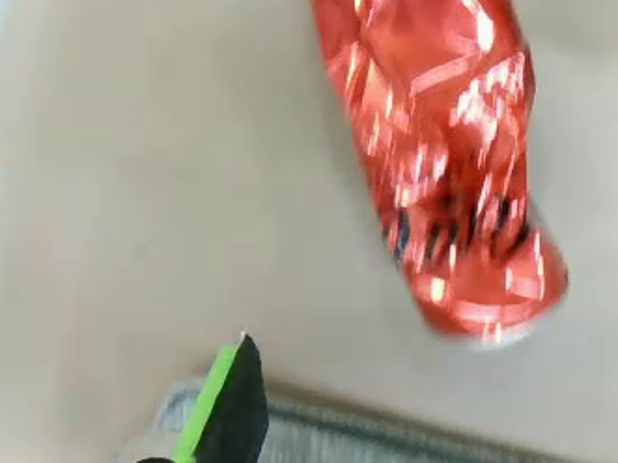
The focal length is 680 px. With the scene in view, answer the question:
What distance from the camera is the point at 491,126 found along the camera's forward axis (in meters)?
0.18

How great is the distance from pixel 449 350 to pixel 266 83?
123 millimetres

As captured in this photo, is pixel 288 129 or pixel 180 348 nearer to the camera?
pixel 288 129

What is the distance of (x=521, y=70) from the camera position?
0.18m

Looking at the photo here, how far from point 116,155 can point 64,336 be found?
82 millimetres

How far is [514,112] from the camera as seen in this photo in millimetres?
178

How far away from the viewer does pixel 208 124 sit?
230mm

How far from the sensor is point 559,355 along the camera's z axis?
25.7 centimetres

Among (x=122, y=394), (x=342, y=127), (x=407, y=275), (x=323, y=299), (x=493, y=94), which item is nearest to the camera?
(x=493, y=94)

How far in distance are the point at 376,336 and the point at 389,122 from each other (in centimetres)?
10.2

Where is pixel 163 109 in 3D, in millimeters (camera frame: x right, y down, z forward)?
(-51, -41, 229)

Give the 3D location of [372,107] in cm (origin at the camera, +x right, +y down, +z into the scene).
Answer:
(1.7, -3.4, 18.4)

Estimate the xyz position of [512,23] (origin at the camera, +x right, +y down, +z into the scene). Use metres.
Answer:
(0.054, -0.057, 0.172)

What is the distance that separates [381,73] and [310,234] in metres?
0.08

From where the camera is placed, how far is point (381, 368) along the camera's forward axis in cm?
26.2

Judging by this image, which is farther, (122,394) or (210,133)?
(122,394)

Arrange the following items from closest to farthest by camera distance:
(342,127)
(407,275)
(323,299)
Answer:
(407,275)
(342,127)
(323,299)

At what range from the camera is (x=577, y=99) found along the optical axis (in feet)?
0.72

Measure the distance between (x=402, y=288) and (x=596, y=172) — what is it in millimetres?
83

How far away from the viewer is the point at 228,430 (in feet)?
0.40

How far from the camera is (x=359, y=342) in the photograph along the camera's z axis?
0.847ft

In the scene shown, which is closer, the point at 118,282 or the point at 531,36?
the point at 531,36

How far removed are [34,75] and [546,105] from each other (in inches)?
7.12
